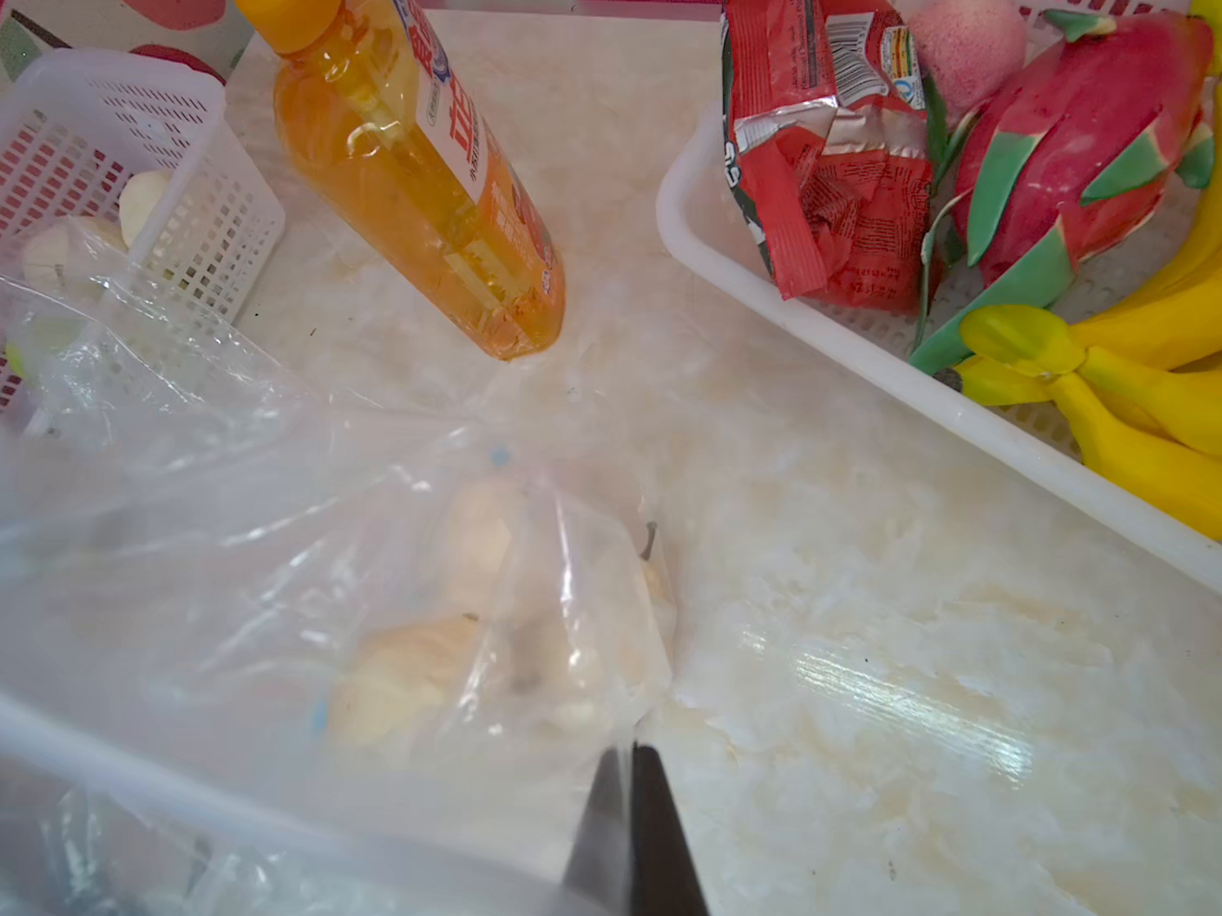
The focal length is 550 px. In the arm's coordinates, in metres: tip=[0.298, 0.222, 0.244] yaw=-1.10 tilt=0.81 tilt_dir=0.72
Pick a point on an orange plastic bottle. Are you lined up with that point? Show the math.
Orange plastic bottle: pixel (420, 190)
Going straight down, the gripper lands at: (727, 699)
Offset right in the picture ≈ -0.121 m
Offset up in the picture ≈ 0.215 m
Picture right, in the arm's axes = (cos(yaw), sin(yaw)) = (cos(-1.10), sin(-1.10)) = (0.454, -0.891)
Picture up, in the arm's axes = (-sin(yaw), cos(yaw)) = (0.891, 0.454)
Move = offset right · picture right + offset up · picture up = -0.121 · (0.454, -0.891) + 0.215 · (0.891, 0.454) = (0.137, 0.205) m
Target = tip + move = (0.298, 0.222) + (0.137, 0.205) = (0.435, 0.427) m
Length of the move = √(0.137² + 0.205²) = 0.247 m
Lined up (within 0.02 m)? 0.247 ≥ 0.02, so no
